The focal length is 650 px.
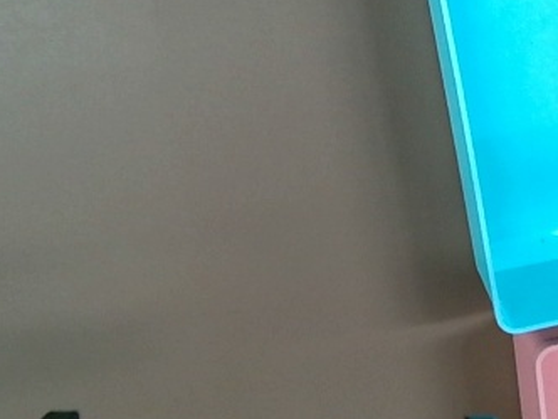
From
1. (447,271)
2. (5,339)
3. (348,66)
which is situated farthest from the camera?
(5,339)

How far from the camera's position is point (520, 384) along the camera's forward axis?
562 millimetres

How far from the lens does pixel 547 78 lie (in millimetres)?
510

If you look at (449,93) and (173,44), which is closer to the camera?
(449,93)

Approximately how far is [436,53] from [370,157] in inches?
3.87

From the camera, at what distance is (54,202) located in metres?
0.555

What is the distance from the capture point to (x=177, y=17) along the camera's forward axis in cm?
51.5

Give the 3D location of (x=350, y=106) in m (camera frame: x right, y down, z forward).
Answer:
(0.058, -0.083, 0.522)

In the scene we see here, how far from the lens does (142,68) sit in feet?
1.725

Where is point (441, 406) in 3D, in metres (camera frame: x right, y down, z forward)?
(0.145, 0.176, 0.576)

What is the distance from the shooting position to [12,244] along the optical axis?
0.565 meters

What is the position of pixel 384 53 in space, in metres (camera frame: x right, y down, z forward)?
(0.084, -0.125, 0.511)

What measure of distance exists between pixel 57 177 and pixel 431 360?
1.164ft

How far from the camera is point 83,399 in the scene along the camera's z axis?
0.594 metres

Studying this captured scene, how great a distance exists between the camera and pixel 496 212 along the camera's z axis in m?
0.539

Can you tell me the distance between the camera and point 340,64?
20.29 inches

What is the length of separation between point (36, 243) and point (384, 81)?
0.321m

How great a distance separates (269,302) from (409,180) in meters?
0.157

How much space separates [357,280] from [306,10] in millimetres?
226

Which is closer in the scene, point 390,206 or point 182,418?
point 390,206

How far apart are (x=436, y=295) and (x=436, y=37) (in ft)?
0.706

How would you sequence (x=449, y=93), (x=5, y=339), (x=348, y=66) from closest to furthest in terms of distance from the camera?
1. (x=449, y=93)
2. (x=348, y=66)
3. (x=5, y=339)
